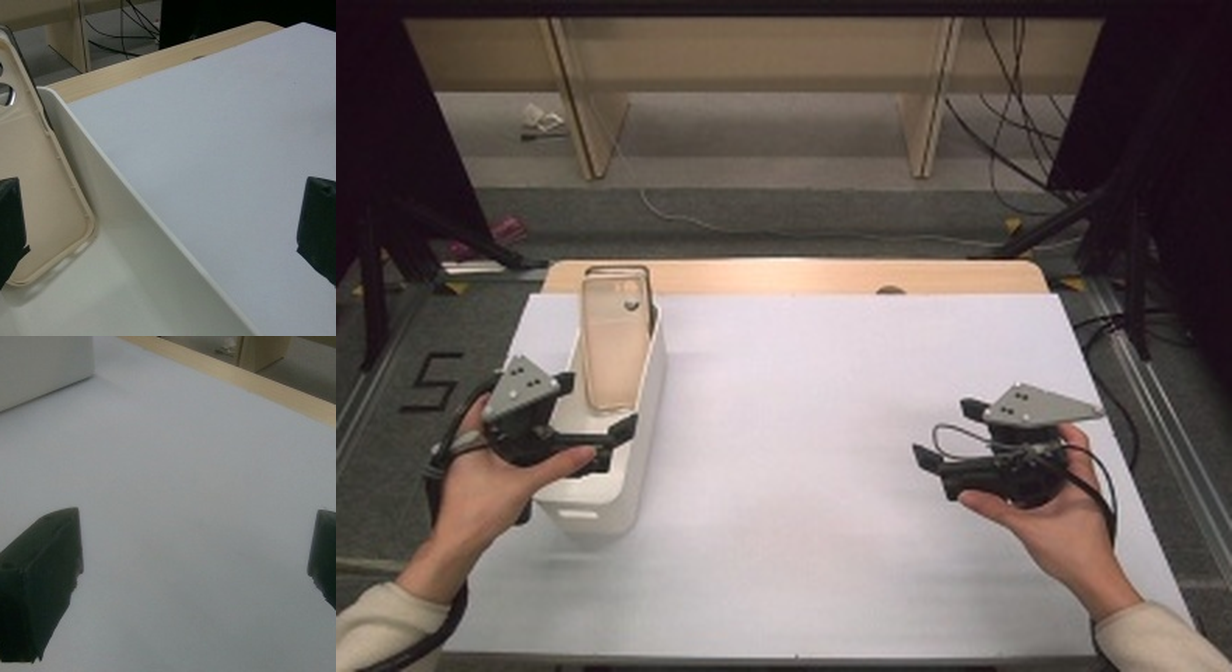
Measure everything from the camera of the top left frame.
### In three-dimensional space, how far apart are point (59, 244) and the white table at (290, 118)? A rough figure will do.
31 centimetres

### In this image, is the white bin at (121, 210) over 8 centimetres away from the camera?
yes

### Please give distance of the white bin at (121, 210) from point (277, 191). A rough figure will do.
17 centimetres

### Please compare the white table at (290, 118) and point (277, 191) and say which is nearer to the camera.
point (277, 191)

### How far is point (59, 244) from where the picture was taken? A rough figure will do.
23 centimetres

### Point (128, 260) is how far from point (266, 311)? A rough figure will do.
10 centimetres

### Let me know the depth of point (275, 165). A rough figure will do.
33 centimetres

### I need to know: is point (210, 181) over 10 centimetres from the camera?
yes

